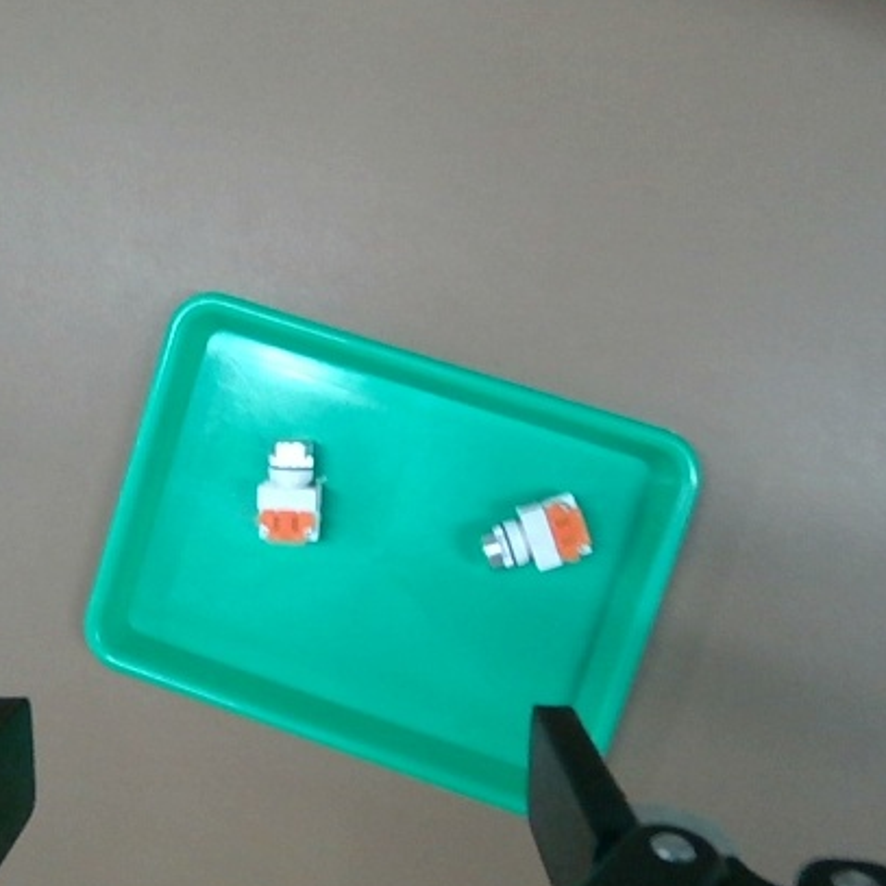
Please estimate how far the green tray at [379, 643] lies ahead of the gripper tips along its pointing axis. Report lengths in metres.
0.381
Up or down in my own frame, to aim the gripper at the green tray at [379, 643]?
down
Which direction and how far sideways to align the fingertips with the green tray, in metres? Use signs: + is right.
0.039
